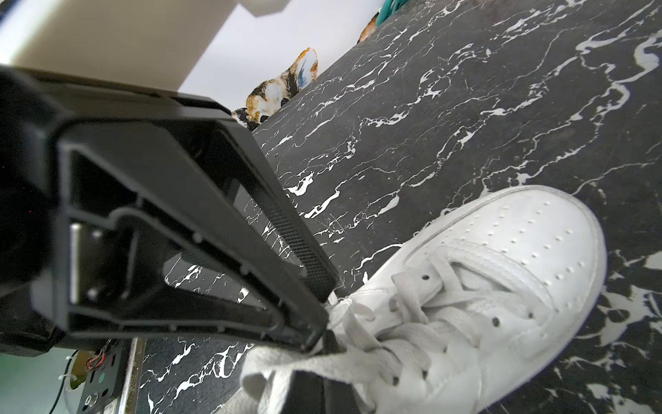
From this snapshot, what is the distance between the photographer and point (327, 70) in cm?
46.9

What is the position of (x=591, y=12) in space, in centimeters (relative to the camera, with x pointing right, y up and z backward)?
(28.6, 19.5, -24.5)

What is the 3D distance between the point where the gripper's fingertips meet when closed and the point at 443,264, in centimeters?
7.6

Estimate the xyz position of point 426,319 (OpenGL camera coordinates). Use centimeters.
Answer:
(4.8, -4.7, -10.6)

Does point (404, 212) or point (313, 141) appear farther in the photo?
point (313, 141)

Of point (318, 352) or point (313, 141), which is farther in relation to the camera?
point (313, 141)

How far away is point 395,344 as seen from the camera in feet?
0.323

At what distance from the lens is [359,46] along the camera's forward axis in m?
0.457

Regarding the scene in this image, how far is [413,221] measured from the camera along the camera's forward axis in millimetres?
223

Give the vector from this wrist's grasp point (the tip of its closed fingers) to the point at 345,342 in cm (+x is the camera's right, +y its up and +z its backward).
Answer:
(1.0, -0.4, -0.6)

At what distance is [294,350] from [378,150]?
0.248 meters

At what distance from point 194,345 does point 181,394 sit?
1.74 inches

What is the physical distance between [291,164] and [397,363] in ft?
1.019

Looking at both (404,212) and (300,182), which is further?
(300,182)

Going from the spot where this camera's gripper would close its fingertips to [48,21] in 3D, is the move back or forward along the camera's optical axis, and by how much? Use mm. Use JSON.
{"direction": "back", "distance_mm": 35}

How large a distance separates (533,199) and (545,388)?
0.102m

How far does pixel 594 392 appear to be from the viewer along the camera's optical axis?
12.5 cm

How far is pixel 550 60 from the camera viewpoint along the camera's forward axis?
240 millimetres

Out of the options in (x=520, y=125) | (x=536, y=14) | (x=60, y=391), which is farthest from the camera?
(x=60, y=391)

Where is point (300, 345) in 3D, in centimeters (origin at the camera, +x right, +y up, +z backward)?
(-0.8, -4.9, -9.0)

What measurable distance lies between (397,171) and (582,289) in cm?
17.3

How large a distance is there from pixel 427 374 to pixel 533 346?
0.175 feet

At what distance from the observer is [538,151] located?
20.1 centimetres

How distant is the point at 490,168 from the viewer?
0.700 feet

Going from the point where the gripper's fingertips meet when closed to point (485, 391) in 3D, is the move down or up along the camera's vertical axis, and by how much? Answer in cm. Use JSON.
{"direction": "down", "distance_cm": 2.5}

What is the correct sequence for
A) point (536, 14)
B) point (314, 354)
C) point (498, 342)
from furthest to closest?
point (536, 14), point (498, 342), point (314, 354)

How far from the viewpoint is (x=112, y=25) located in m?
0.070
